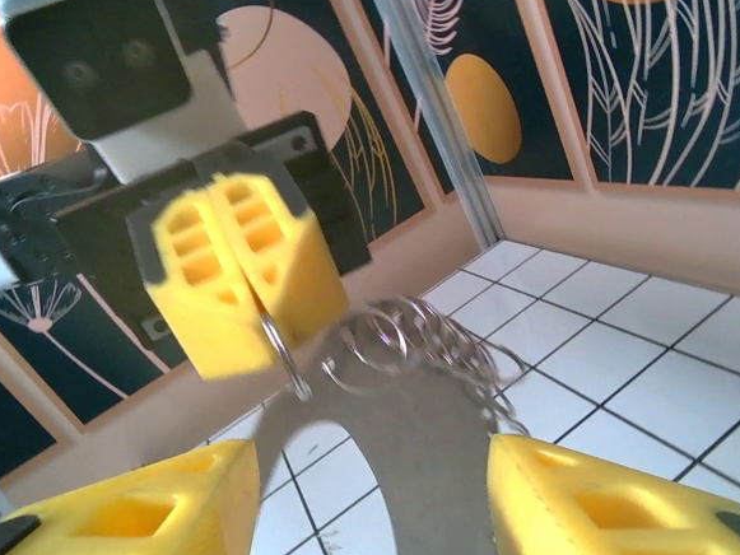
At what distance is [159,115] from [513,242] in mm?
776

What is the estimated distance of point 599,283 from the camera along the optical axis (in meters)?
0.666

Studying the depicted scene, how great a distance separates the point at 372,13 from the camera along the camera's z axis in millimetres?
791

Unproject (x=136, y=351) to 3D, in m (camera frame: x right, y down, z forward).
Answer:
(-0.356, 0.114, 0.760)

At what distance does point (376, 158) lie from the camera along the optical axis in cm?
84.7

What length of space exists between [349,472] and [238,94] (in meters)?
0.552

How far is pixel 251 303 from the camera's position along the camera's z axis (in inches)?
4.99

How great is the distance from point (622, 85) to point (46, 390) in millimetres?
857

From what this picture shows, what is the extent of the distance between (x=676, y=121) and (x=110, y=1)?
1.793ft

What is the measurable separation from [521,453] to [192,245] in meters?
0.108

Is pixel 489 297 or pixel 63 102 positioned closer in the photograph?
pixel 63 102

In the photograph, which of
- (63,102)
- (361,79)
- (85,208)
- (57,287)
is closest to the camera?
(63,102)

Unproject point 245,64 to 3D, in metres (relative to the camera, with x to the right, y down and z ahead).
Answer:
(-0.185, -0.316, 0.738)

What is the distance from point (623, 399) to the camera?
1.610 feet

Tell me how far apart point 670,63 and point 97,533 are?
58.5 cm

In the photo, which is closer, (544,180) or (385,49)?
(544,180)

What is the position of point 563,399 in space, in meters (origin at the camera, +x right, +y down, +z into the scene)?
(0.202, 0.127, 0.526)

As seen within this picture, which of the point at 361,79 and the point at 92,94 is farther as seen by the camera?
the point at 361,79

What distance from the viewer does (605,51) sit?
54.0cm

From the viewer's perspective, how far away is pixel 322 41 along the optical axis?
0.773 m

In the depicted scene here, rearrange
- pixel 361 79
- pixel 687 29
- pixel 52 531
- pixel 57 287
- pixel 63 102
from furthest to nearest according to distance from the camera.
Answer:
pixel 361 79
pixel 57 287
pixel 687 29
pixel 63 102
pixel 52 531

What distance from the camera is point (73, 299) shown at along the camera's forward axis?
0.713m

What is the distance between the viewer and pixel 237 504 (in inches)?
3.19
